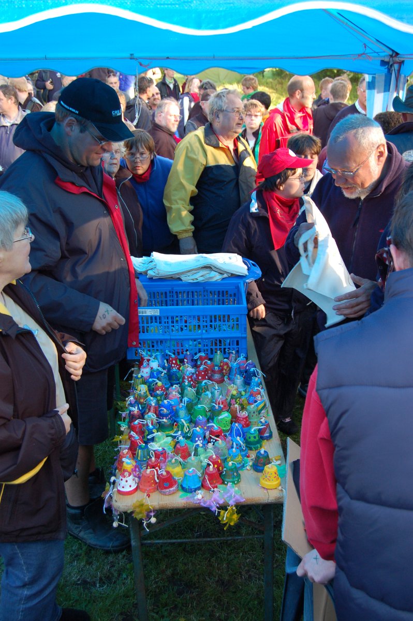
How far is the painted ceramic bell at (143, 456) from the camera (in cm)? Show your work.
Opposite edges: (146, 444), (141, 465)
Real span: about 8.4 cm
Apparent span = sqrt((146 - 141)^2 + (465 - 444)^2) = 22 px
Focal length: about 500 px
Distance from the camera = focal length * real span / apparent span = 500 * 8.4 / 22 = 190.9 cm
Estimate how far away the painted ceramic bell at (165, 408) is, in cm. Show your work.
Opposite edges: (166, 399), (166, 419)
Real span: about 9.0 cm
Apparent span = 419 - 399 = 20 px
Distance from the camera = focal length * real span / apparent span = 500 * 9.0 / 20 = 225.0 cm
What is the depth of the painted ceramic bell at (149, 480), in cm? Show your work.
Opposite edges: (148, 468), (148, 494)
Real span: about 9.7 cm
Apparent span = 494 - 468 = 26 px
Distance from the camera = focal length * real span / apparent span = 500 * 9.7 / 26 = 186.5 cm
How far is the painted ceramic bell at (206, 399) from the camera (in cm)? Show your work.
Opposite edges: (207, 390), (207, 411)
Real span: about 9.5 cm
Apparent span = 411 - 390 = 21 px
Distance from the camera = focal length * real span / apparent span = 500 * 9.5 / 21 = 226.2 cm
